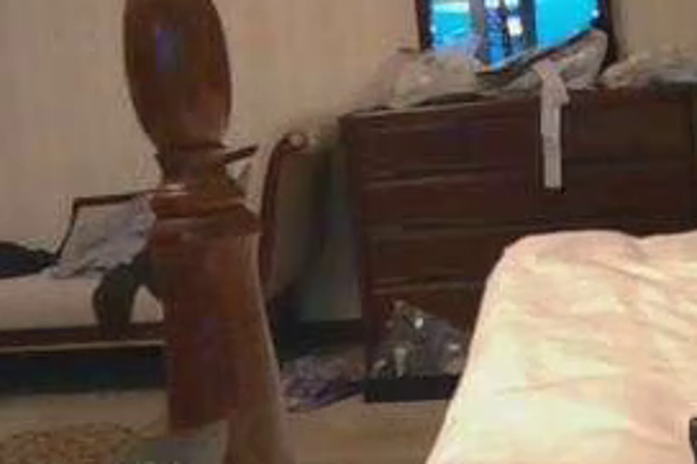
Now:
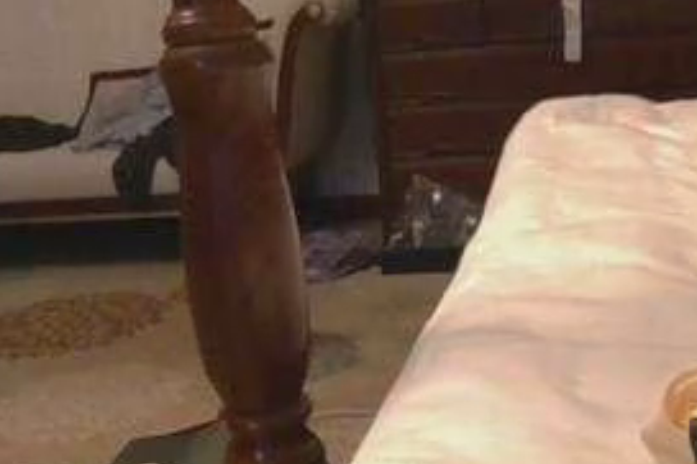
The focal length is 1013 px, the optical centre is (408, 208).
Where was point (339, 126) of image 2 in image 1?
[321, 251]
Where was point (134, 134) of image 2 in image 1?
[115, 261]
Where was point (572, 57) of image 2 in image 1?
[552, 184]
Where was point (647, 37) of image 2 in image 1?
[624, 163]
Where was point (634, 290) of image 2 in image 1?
[621, 459]
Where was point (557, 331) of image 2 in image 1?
out of view
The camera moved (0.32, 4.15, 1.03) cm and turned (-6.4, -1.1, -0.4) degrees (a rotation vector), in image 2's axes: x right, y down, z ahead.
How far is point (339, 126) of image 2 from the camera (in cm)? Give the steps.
In image 1: (321, 251)
Lens distortion: small
Without the rotation = (321, 251) rotated by (6.4, 1.1, 0.4) degrees = (341, 137)
Parallax in y = 137 − 126 = 11 px
Pixels from centre = 137 − 208 = -71 px
Depth = (focal length × move down − pixels from centre × move ahead) / parallax = (1013 × 4.15 − (-71) × 1.03) / 11 = (4203.95 − (-73.13)) / 11 = 4277.08 / 11 = 388.8 cm
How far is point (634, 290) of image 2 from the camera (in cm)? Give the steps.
In image 1: (621, 459)
Lens distortion: small
Without the rotation = (621, 459) rotated by (6.4, 1.1, 0.4) degrees = (635, 344)
Parallax in y = 344 − 290 = 54 px
Pixels from centre = 344 − 208 = 136 px
Depth = (focal length × move down − pixels from centre × move ahead) / parallax = (1013 × 4.15 − 136 × 1.03) / 54 = (4203.95 − 140.08) / 54 = 4063.87 / 54 = 75.3 cm
